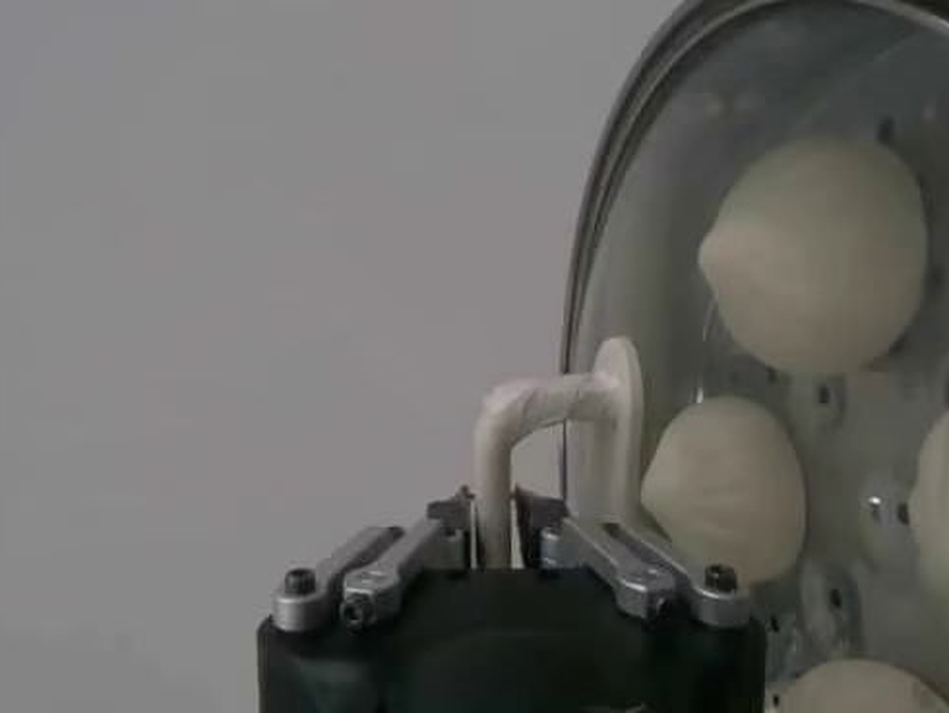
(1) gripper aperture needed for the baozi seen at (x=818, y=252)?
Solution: Roughly 6.7 centimetres
